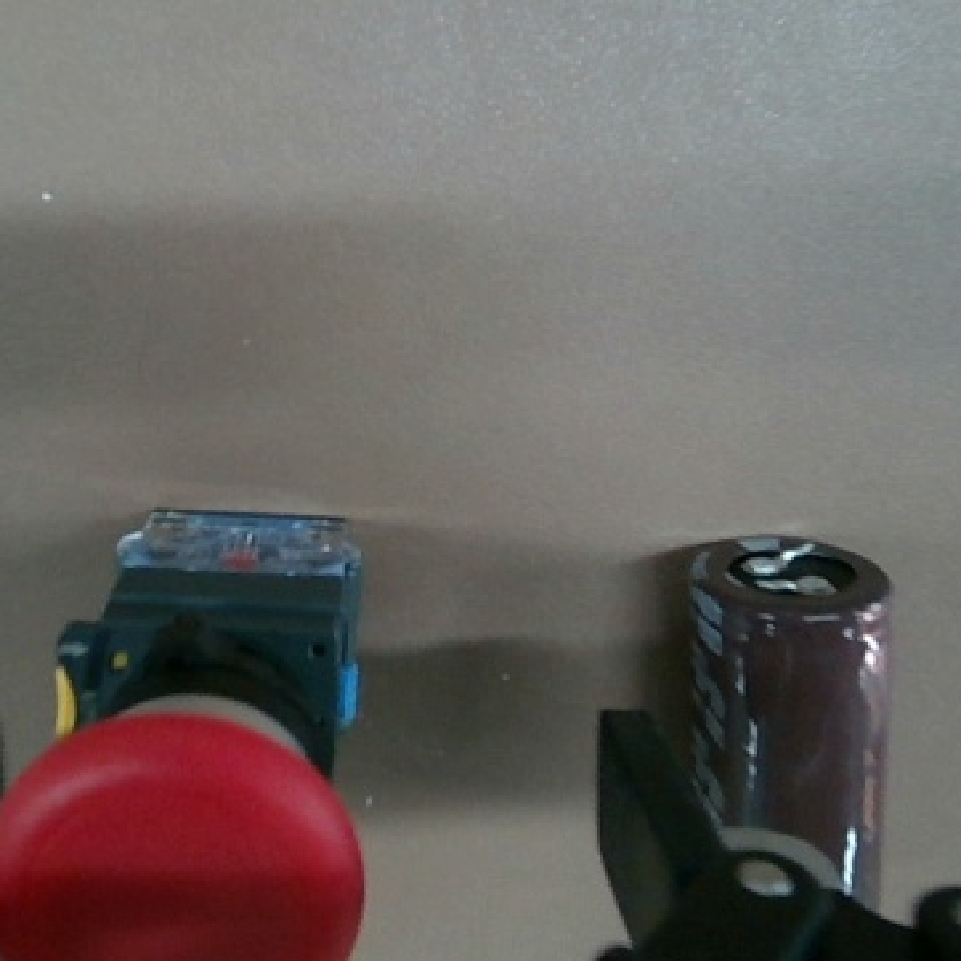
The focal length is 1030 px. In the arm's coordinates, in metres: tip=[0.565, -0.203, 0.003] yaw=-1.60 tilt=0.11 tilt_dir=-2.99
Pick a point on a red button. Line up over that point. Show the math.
Red button: pixel (173, 861)
Going straight down, the gripper lands at: (308, 684)
Offset right in the image ≈ -0.010 m
Offset up in the image ≈ 0.024 m, ignoring height (the point only appears below the landing spot because of the viewpoint)
Image right, in the arm's axes = (cos(yaw), sin(yaw)) = (cos(-1.60), sin(-1.60)) = (-0.029, -1.000)
Image up, in the arm's axes = (-sin(yaw), cos(yaw)) = (1.000, -0.029)
Move = offset right × image right + offset up × image up = -0.010 × (-0.029, -1.000) + 0.024 × (1.000, -0.029) = (0.024, 0.009) m
New position = tip + move = (0.565, -0.203) + (0.024, 0.009) = (0.589, -0.194) m
Length of the move = √(0.024² + 0.009²) = 0.026 m
Already lined up (within 0.02 m)? 0.026 ≥ 0.02, so no
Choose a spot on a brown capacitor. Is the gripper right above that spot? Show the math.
Brown capacitor: pixel (787, 702)
Going straight down, the gripper lands at: (308, 684)
Offset right in the image ≈ 0.077 m
Offset up in the image ≈ 0.006 m
Image right, in the arm's axes = (cos(yaw), sin(yaw)) = (cos(-1.60), sin(-1.60)) = (-0.029, -1.000)
Image up, in the arm's axes = (-sin(yaw), cos(yaw)) = (1.000, -0.029)
Move = offset right × image right + offset up × image up = 0.077 × (-0.029, -1.000) + 0.006 × (1.000, -0.029) = (0.004, -0.077) m
New position = tip + move = (0.565, -0.203) + (0.004, -0.077) = (0.569, -0.280) m
Length of the move = √(0.004² + (-0.077)²) = 0.077 m
Lined up (within 0.02 m)? 0.077 ≥ 0.02, so no
